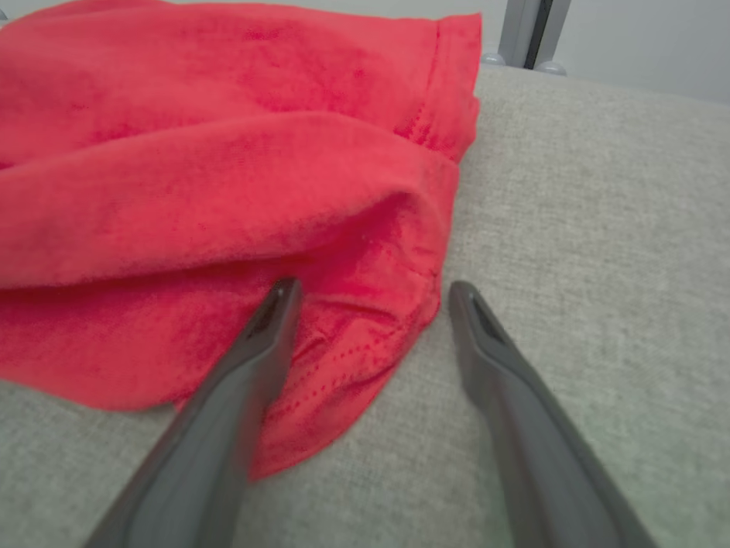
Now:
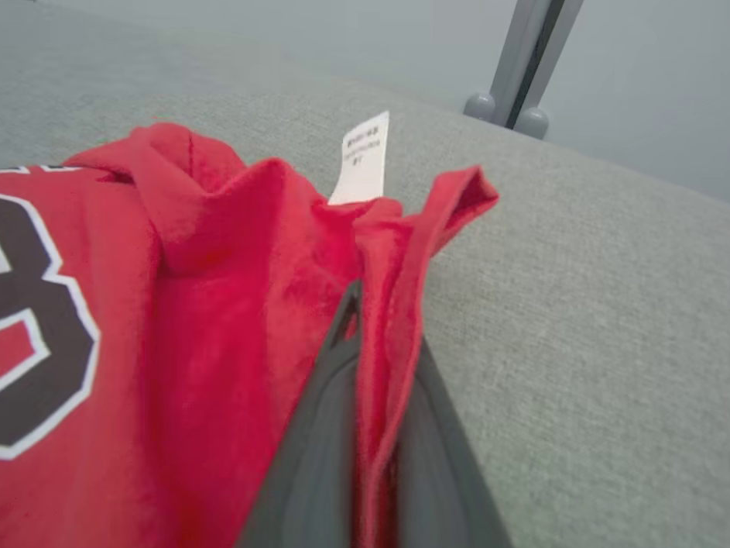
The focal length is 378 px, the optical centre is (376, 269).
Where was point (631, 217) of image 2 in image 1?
[717, 142]
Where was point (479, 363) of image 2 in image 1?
[592, 335]
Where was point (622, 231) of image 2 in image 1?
[713, 157]
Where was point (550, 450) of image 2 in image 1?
[716, 442]
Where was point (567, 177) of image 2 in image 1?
[627, 108]
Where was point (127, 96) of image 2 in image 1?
hidden
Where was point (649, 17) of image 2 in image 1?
out of view
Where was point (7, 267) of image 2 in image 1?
moved
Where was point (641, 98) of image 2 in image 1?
[667, 32]
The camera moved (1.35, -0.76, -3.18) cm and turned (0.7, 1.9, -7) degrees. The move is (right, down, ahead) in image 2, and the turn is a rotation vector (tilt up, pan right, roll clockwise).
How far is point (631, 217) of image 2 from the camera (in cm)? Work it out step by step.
Same point in image 1: (717, 142)
Lens distortion: too large to triangulate
Depth: about 18.9 cm
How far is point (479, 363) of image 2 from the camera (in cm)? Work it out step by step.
Same point in image 1: (592, 335)
Lens distortion: small
Without the rotation = (592, 335) rotated by (-0.7, -1.9, 7) degrees = (567, 363)
Parallax in x = 567 - 479 = 88 px
Pixels from centre = 567 - 376 = 191 px
Depth = (focal length * move right - pixels from centre * move ahead) / parallax = (378 * 1.35 - 191 * (-3.18)) / 88 = (510.3 - (-607.38)) / 88 = 1117.68 / 88 = 12.7 cm
